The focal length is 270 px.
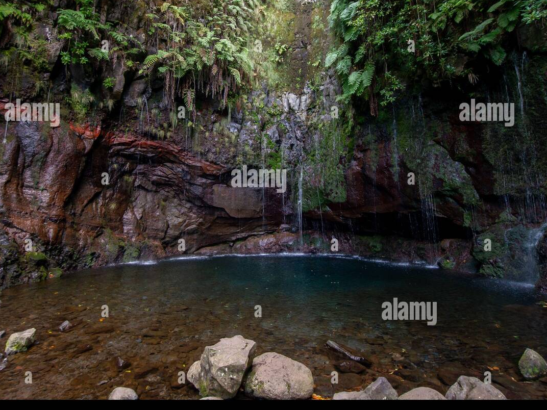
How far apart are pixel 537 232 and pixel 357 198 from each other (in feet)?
19.2

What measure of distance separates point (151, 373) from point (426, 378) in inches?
136

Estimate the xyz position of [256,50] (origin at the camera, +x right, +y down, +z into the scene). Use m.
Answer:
(-0.97, -8.36, 14.30)

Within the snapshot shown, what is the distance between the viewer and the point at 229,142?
1311 centimetres

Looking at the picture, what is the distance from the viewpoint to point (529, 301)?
21.0 feet

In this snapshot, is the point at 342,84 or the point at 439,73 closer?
the point at 439,73

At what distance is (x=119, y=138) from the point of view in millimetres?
10835

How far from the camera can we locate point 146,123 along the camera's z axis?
1117cm

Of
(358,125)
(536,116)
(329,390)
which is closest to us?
(329,390)

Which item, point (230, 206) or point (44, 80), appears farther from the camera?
point (230, 206)

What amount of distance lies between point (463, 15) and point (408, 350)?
899 cm

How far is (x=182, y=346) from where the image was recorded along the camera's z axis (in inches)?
159

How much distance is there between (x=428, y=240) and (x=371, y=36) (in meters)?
8.24

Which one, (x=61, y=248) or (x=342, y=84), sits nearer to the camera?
(x=61, y=248)

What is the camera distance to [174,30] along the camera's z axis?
10940 millimetres

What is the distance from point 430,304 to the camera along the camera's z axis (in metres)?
6.16

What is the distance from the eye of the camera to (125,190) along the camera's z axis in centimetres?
1161

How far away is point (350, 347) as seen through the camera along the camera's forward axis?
4201 millimetres

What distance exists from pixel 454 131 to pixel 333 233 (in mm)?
6980

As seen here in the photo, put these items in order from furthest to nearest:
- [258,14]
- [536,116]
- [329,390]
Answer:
[258,14] > [536,116] > [329,390]

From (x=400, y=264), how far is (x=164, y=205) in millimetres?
10938

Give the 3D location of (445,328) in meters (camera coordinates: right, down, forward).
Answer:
(3.04, 2.19, 4.94)

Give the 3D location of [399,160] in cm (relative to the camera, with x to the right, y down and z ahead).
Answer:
(500, -179, 1100)
